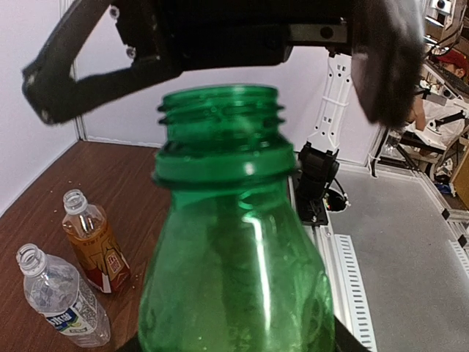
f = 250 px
Work out how far the gripper fingertips are from the green bottle. (in centimeters) Roughly is fine.
Close to 5 centimeters.
